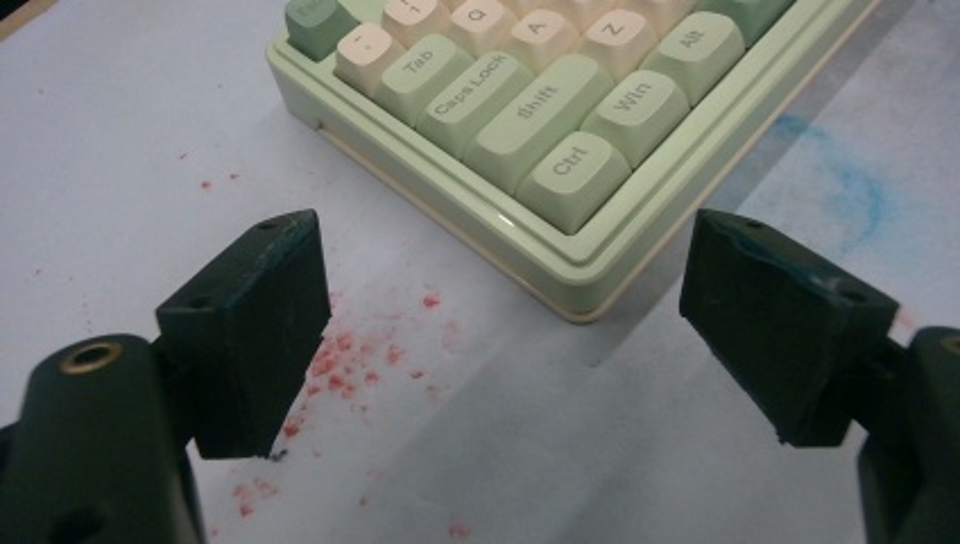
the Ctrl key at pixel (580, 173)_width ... 2 cm.
